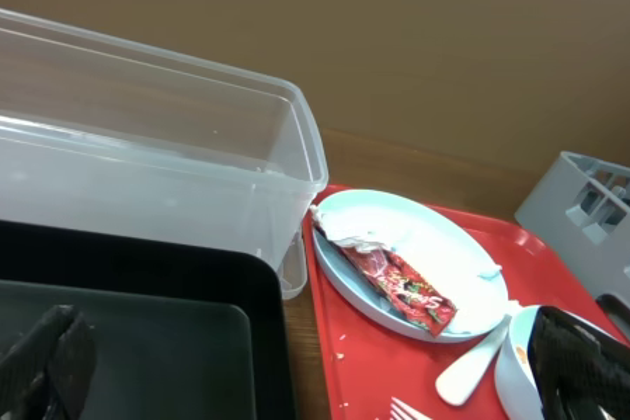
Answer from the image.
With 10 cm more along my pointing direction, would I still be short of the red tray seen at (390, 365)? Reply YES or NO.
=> YES.
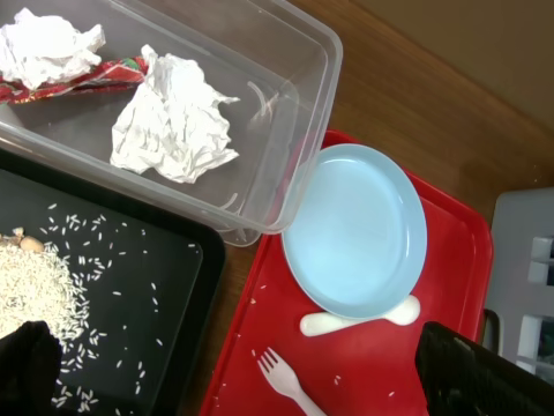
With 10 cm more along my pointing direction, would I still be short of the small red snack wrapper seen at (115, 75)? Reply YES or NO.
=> YES.
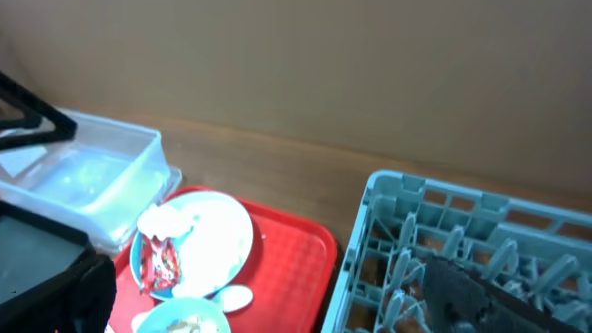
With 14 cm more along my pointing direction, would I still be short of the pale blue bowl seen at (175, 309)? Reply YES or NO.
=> YES.
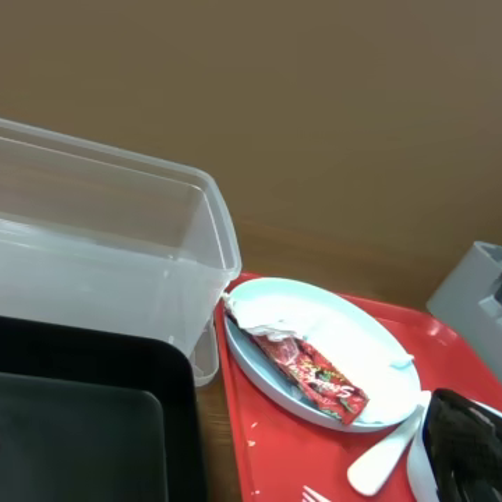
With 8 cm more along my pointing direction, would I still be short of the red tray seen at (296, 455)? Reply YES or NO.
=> YES.
